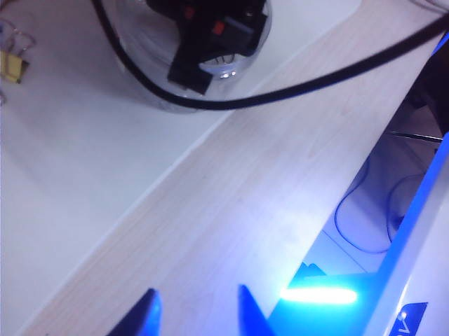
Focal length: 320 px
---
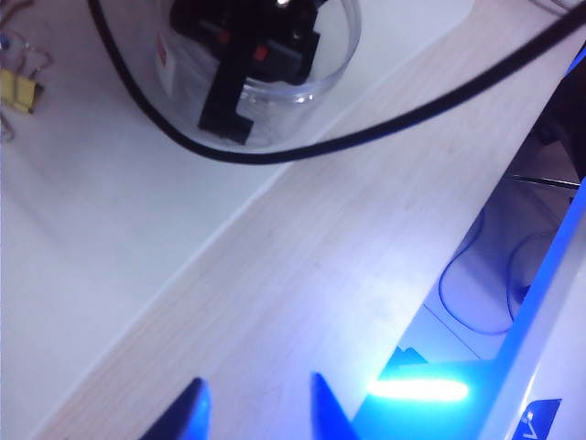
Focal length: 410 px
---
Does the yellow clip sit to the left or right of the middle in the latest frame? left
